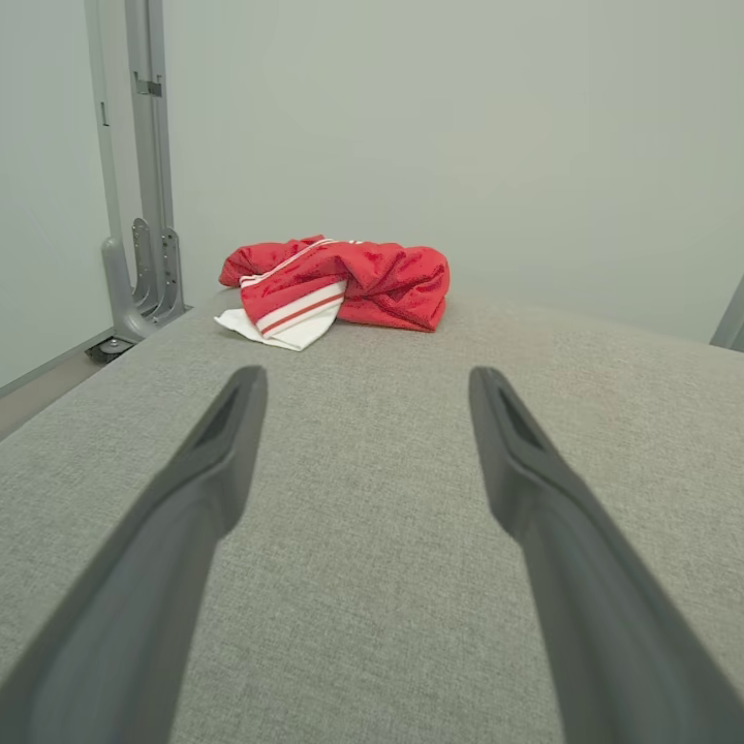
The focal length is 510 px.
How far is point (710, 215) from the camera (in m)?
0.651
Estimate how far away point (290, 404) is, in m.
0.320
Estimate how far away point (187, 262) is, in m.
0.923
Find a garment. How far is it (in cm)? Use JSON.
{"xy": [314, 280], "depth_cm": 39.2}
